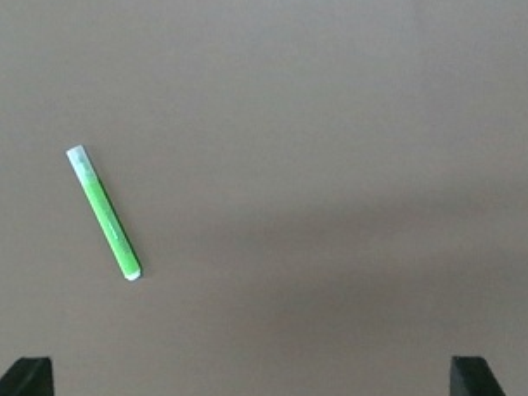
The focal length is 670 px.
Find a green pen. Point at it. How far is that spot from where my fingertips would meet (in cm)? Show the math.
Where the fingertips would meet: at (254, 371), depth ≈ 16.4 cm
Green pen: at (77, 154), depth ≈ 61.0 cm
Ahead = object depth − fingertip depth = 61.0 − 16.4 = 44.6 cm
Right of the fingertips ≈ -18.9 cm
Down from the fingertips ≈ -2.9 cm
Straight-line distance = √(ahead² + right² + down²) = √(44.6² + (-18.9)² + (-2.9)²) = 48.5 cm
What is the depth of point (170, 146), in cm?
60.2
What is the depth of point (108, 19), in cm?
59.5
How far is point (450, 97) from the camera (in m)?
0.569
